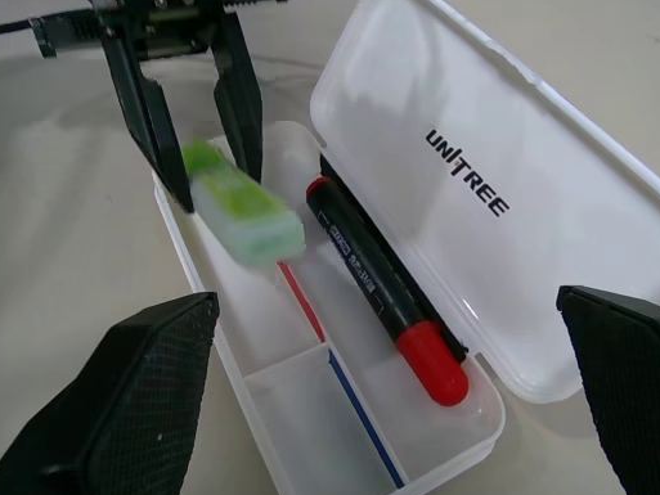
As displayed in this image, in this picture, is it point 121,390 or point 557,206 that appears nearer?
point 121,390

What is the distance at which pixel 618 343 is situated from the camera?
3.09 inches

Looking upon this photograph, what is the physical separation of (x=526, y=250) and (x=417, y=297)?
1.88 inches

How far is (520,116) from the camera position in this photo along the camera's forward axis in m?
0.19

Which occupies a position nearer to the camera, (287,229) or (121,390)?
(121,390)

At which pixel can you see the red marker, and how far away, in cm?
(384, 286), 21.1 cm

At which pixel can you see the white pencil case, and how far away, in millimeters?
(371,381), 212 millimeters

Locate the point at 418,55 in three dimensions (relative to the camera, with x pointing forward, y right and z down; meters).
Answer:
(0.230, 0.040, -0.087)

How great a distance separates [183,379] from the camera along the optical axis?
3.28 inches

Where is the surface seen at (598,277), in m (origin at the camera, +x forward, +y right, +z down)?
(0.172, 0.094, 0.010)

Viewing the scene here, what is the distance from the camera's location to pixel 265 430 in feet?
0.64

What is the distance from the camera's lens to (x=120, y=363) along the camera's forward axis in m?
0.07

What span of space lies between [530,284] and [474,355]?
0.124ft

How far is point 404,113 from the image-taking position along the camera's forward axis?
0.24 meters

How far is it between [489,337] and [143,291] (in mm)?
154

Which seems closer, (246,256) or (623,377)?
(623,377)

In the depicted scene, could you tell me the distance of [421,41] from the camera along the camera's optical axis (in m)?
0.23

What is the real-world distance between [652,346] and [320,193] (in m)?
0.19

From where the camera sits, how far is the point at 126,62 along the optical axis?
19.0cm
